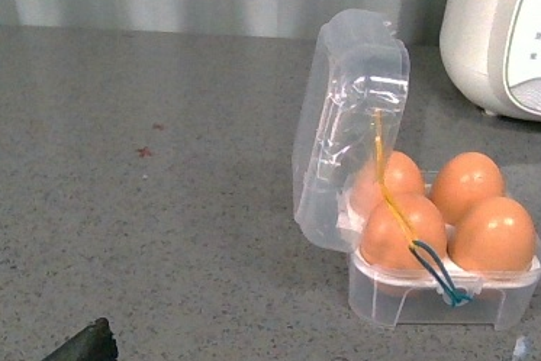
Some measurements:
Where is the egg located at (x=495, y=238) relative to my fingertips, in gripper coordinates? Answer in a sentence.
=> In the end effector's own frame, reaching the egg located at (x=495, y=238) takes a move of 3.3 inches to the right, 3.0 inches down and 6.2 inches forward.
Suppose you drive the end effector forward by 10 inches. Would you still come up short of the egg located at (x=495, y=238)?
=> No
